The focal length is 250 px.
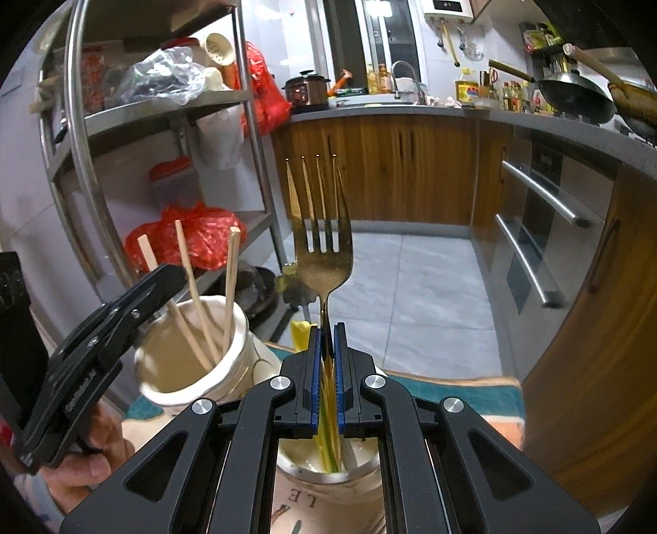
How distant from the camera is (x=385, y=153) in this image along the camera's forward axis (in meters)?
1.269

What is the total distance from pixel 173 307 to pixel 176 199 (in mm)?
729

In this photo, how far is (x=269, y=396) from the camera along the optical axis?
71 mm

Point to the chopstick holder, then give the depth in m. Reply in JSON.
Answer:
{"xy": [181, 369], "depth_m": 0.144}

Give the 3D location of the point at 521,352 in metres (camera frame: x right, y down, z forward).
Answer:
(0.573, 0.241, 0.562)

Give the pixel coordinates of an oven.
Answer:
(545, 229)

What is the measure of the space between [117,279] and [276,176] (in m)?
1.224

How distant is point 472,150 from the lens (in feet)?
3.583

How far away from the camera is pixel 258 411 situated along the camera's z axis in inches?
2.52

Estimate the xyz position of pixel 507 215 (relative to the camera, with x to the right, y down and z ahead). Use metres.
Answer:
(0.671, -0.209, 0.762)

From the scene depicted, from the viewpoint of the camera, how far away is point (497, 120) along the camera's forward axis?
67.2 cm

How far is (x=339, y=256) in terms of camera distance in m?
0.128

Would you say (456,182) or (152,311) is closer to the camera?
(152,311)

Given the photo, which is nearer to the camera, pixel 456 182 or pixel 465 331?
pixel 465 331

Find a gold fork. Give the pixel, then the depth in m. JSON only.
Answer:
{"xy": [324, 271], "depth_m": 0.127}

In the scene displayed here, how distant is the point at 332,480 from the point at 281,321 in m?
0.969

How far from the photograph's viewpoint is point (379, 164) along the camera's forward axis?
131.9 cm

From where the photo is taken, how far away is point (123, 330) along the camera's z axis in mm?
89

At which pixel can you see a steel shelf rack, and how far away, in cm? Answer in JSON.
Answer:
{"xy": [173, 110], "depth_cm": 37.9}

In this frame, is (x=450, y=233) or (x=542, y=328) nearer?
(x=542, y=328)

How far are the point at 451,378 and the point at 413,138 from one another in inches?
45.76
